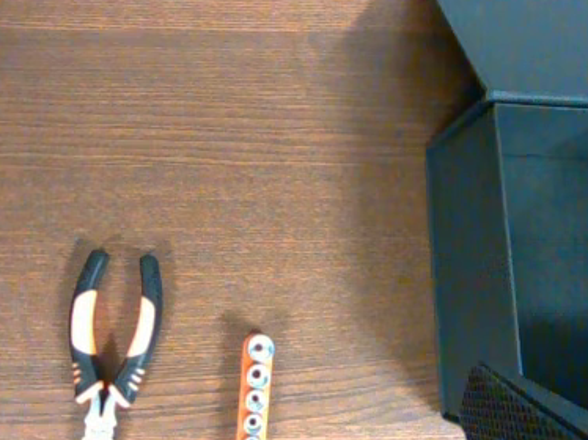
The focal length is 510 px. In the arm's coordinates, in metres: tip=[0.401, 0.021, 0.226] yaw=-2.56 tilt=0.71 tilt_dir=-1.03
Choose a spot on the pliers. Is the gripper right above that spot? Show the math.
Pliers: pixel (115, 395)
Going straight down, the gripper lands at: (212, 354)
Error right in the picture ≈ -0.057 m
Error up in the picture ≈ -0.023 m
Picture right, in the arm's axes = (cos(yaw), sin(yaw)) = (cos(-2.56), sin(-2.56)) = (-0.836, -0.549)
Picture up, in the arm's axes = (-sin(yaw), cos(yaw)) = (0.549, -0.836)
Move = error right × picture right + error up × picture up = -0.057 × (-0.836, -0.549) + (-0.023) × (0.549, -0.836) = (0.035, 0.051) m
Goal = tip + move = (0.401, 0.021) + (0.035, 0.051) = (0.436, 0.072) m
Length of the move = √(0.035² + 0.051²) = 0.062 m
Lined up (within 0.02 m)? 0.062 ≥ 0.02, so no
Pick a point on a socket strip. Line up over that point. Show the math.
Socket strip: pixel (258, 344)
Going straight down, the gripper lands at: (212, 354)
Error right in the picture ≈ 0.027 m
Error up in the picture ≈ 0.006 m
Picture right, in the arm's axes = (cos(yaw), sin(yaw)) = (cos(-2.56), sin(-2.56)) = (-0.836, -0.549)
Picture up, in the arm's axes = (-sin(yaw), cos(yaw)) = (0.549, -0.836)
Move = error right × picture right + error up × picture up = 0.027 × (-0.836, -0.549) + 0.006 × (0.549, -0.836) = (-0.019, -0.020) m
Goal = tip + move = (0.401, 0.021) + (-0.019, -0.020) = (0.382, 0.001) m
Length of the move = √((-0.019)² + (-0.020)²) = 0.028 m
Lined up before the move (within 0.02 m)? 0.028 ≥ 0.02, so no
